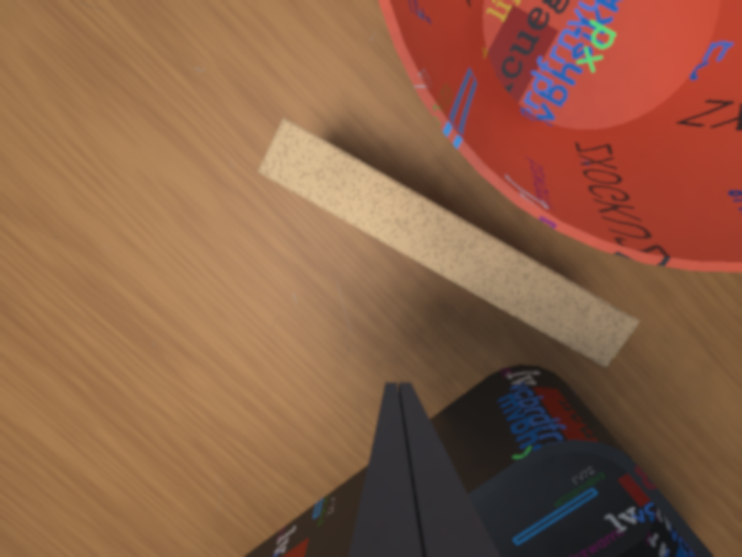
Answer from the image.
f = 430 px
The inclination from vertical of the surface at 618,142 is 28°.
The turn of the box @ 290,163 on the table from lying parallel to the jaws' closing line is 28°.
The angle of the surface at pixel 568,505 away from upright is 90°.
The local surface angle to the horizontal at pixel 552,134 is 62°.
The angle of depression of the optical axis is 77°.
